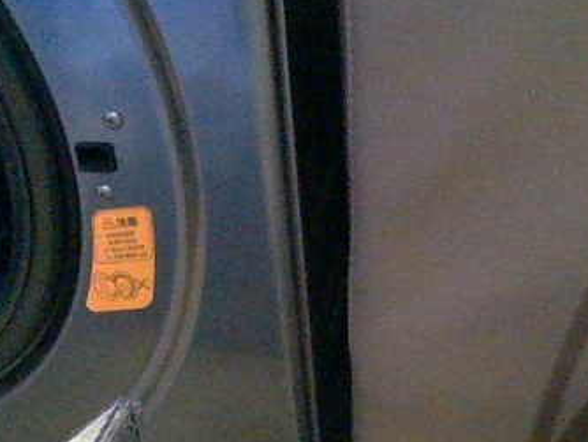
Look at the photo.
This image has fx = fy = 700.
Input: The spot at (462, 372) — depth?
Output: around 14.9 inches
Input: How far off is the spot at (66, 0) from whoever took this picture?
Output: around 12.1 inches
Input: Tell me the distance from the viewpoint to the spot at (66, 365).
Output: around 15.9 inches
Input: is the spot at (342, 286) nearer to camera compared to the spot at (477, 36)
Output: no
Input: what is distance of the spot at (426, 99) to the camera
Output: around 12.5 inches
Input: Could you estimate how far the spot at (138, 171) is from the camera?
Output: around 13.3 inches
